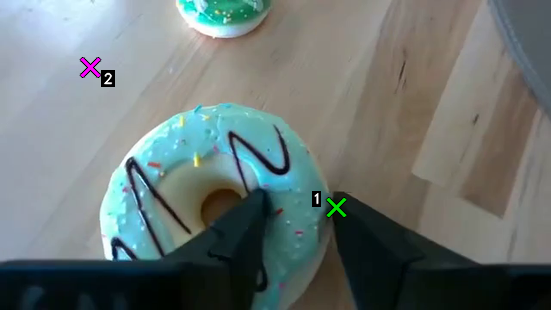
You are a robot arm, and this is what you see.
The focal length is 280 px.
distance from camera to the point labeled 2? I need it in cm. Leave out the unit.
13.9
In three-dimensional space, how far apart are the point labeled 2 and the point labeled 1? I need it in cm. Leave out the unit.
13.8
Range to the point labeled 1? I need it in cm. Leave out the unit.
10.0
